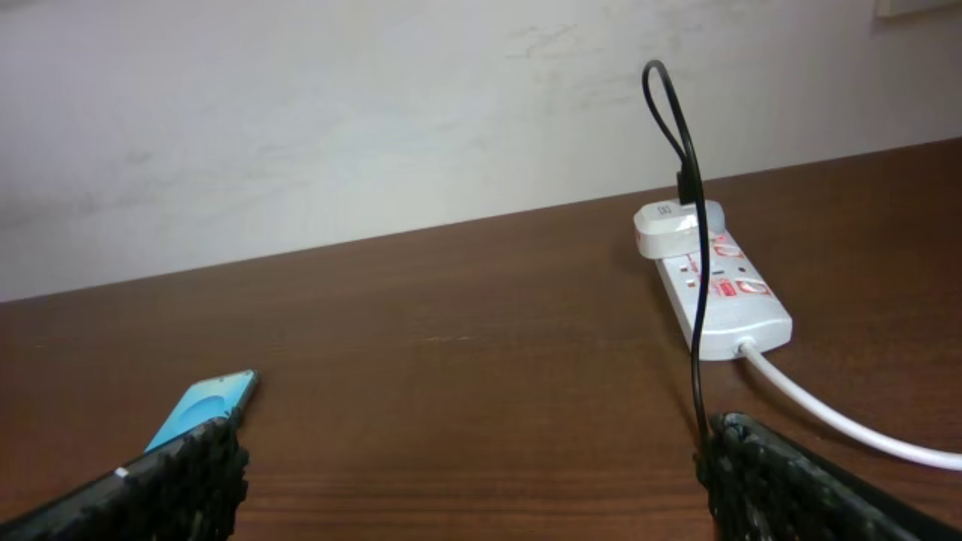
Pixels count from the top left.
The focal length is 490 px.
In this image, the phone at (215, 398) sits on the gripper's left.
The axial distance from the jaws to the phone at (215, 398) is 26 centimetres.
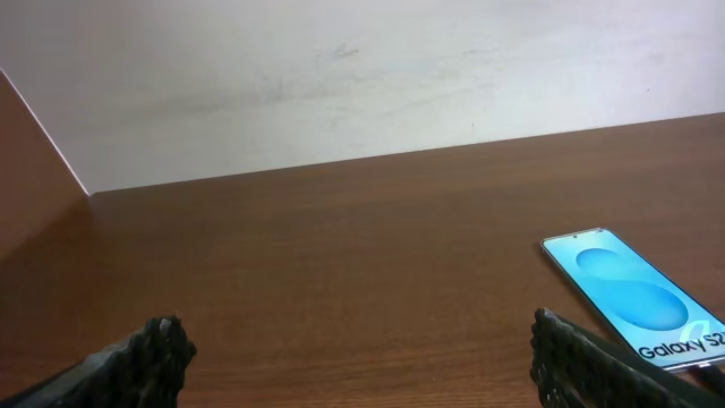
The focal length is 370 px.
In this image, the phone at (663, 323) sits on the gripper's right.
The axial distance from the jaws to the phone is 13 centimetres.
